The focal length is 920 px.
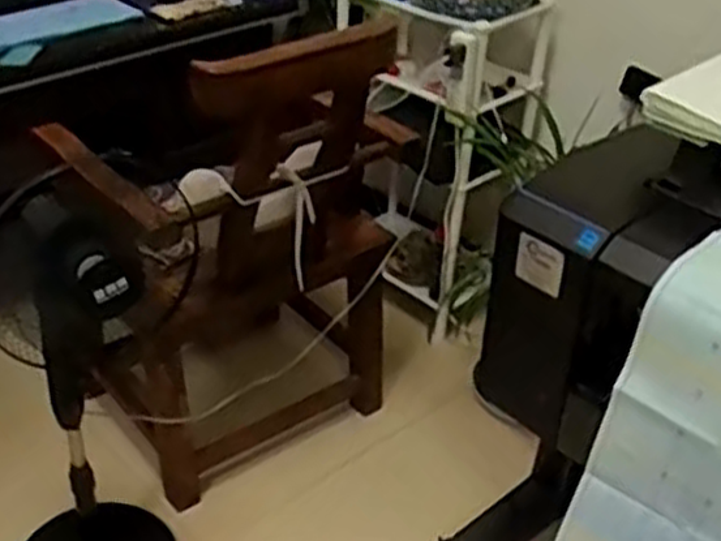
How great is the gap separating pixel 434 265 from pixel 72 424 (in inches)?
42.34

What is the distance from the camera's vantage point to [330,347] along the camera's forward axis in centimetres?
203.7

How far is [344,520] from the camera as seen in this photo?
1.888 m

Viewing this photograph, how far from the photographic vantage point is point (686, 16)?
79.39 inches

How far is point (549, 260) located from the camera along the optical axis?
4.220 feet

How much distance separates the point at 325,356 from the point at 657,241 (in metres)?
0.937

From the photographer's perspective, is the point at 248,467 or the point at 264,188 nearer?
the point at 264,188

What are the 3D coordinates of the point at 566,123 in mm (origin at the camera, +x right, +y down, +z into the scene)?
(465, -333, 2152)

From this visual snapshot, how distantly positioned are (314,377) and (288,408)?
8.9cm

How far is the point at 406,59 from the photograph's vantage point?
2229 mm

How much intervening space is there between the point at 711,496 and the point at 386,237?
34.00 inches

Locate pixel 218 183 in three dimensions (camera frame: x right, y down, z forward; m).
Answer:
(-0.243, -0.149, 1.569)

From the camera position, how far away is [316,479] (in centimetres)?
198.9

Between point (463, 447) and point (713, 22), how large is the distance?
1.032 m

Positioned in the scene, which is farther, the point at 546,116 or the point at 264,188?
the point at 546,116

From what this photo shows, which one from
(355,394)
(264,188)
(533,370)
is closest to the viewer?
(533,370)

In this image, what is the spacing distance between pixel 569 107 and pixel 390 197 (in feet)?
1.898

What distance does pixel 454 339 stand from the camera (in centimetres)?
218.4

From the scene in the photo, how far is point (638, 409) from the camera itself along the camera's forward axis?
1.232 meters

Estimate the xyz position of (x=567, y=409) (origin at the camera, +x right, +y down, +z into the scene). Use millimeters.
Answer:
(305, 207, 1377)

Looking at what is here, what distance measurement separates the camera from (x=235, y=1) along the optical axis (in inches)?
82.27

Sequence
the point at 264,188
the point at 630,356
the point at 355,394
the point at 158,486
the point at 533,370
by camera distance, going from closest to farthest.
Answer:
the point at 630,356
the point at 533,370
the point at 264,188
the point at 158,486
the point at 355,394

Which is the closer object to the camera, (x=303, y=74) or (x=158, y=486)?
(x=303, y=74)
